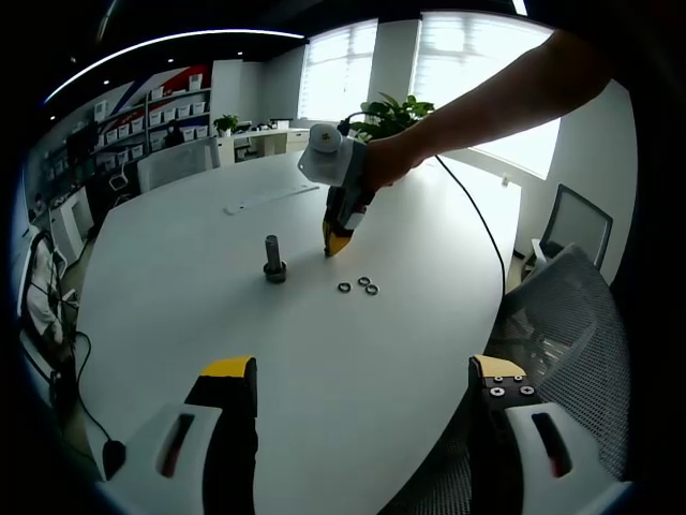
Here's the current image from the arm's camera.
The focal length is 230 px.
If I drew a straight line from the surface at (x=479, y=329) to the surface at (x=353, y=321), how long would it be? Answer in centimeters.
distance from the surface at (x=479, y=329) to the surface at (x=353, y=321) is roughly 18.4 centimeters
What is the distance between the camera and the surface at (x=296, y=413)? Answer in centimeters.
From where the picture was taken, the surface at (x=296, y=413) is about 17.8 centimeters away.
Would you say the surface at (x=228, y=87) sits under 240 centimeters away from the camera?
no
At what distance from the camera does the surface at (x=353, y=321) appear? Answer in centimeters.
The surface at (x=353, y=321) appears at a camera distance of 28.2 centimeters.
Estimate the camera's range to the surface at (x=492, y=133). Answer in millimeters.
The estimated depth of the surface at (x=492, y=133) from the camera is 220 millimeters.
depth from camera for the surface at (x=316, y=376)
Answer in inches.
The camera is separated from the surface at (x=316, y=376) by 8.5 inches.
